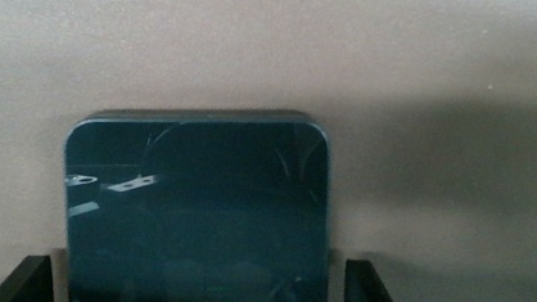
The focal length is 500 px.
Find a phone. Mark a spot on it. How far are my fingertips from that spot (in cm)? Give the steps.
Where the fingertips would meet: pixel (203, 271), depth ~ 16.4 cm
Phone: pixel (199, 242), depth ~ 13.7 cm
Forward = object depth - fingertip depth = 13.7 - 16.4 = -2.7 cm
Right of the fingertips ~ 0.1 cm
Down from the fingertips ~ -1.8 cm
Total distance = sqrt(forward**2 + right**2 + down**2) = sqrt((-2.7)**2 + 0.1**2 + (-1.8)**2) = 3.2 cm
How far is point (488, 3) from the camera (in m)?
0.144
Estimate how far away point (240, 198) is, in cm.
13.6
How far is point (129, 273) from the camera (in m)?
0.138
